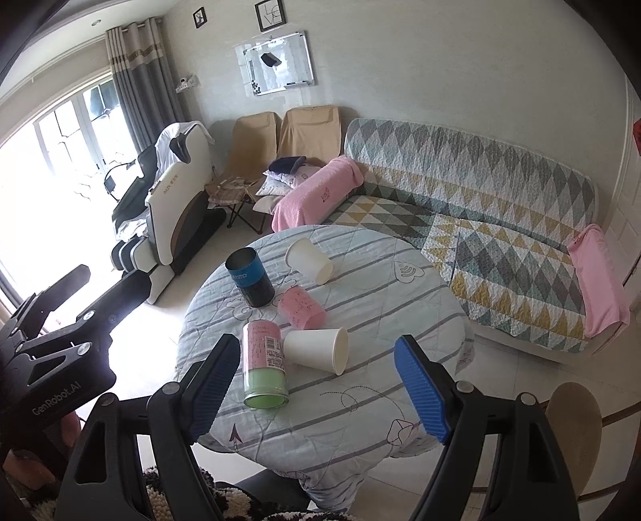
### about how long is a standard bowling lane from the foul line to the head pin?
it's about 18 metres, or 60 feet.

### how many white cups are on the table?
there are two white cups on the table.

### whether the spot at pixel (379, 345) is farther from the viewer than the spot at pixel (291, 286)
(Y/N)
N.

### Looking at this photo, what's the depth of the white paper cup seen at (316, 351)?
About 34.3 centimeters.

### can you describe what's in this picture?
two black grippers reach toward a cloth-covered round table with some cups and cans on it, in a bright living room with a covered sofa and a massage-style chair by the window.

### Find the distance between the pink-and-green tin cup seen at (264, 367) and the camera.
About 32.8 centimeters.

### From the camera, how far is the small pink cup seen at (301, 306)?
About 40.3 centimeters.

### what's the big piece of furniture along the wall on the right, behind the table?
a sofa with a patterned cover

